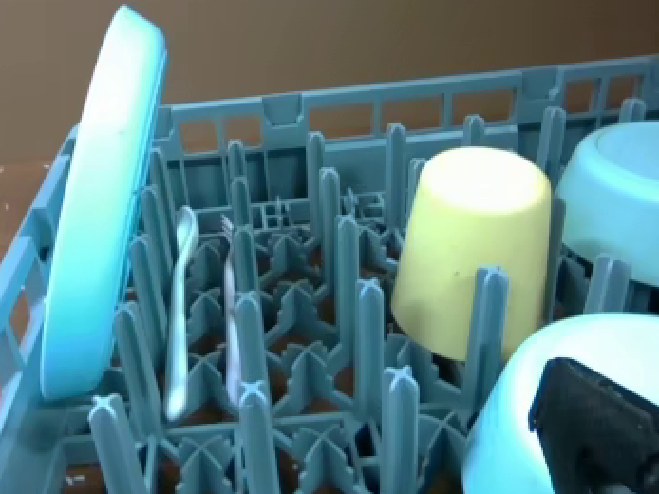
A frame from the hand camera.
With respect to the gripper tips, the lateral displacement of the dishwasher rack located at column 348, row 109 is 8 cm right.
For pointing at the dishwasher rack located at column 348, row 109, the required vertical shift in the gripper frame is down.
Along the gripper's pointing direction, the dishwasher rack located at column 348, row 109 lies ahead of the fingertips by 37 cm.
